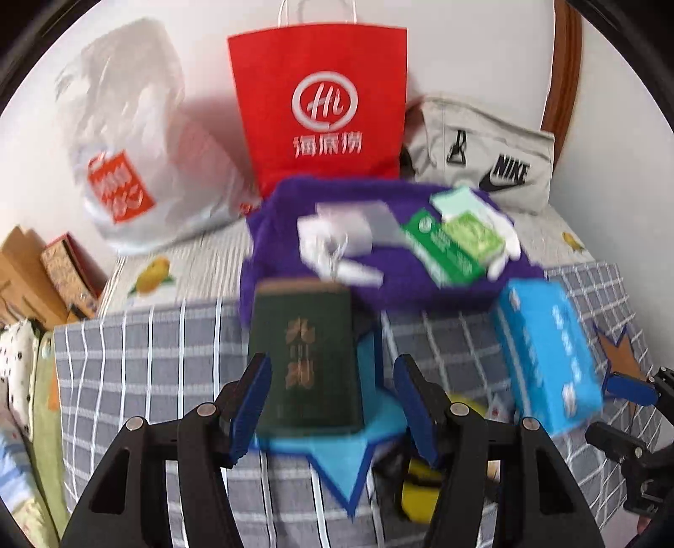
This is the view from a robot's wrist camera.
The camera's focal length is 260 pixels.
1. need distance the point at (464,316) to the point at (342,429)
I need it in inches.
about 7.3 in
2. need distance the point at (452,450) to the point at (306,385)
I need it in inches.
about 4.4 in
3. need distance the point at (338,283) to the point at (414,201)
I need it in inches.
about 9.2 in
4. is the point at (306,385) closer than 10 in to the camera
True or false?
true
5. Could you estimate how far the point at (319,431) is from the camera? I need it in inches.
about 5.6 in
